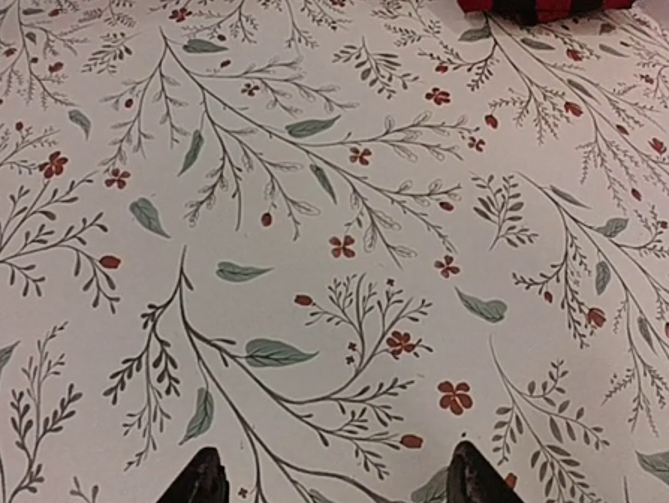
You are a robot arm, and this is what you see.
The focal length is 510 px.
Give the depth of the point at [373, 12] relative to the camera. Answer in mm. Number only.
371
What is the depth separation between the point at [180, 467] and the point at [334, 340], the farther of the two, in mm? Number only.
36
Who is nearer to the camera, the point at [65, 404] or the point at [294, 77]?
point at [65, 404]
Depth to the point at [50, 416], please. Answer in mm. Number only.
200
Distance, the point at [334, 340] to the point at [373, 12], in mm? Number only.
268
Tell me the distance from the viewpoint to the point at [324, 159]. Answer in mm. Number only.
288
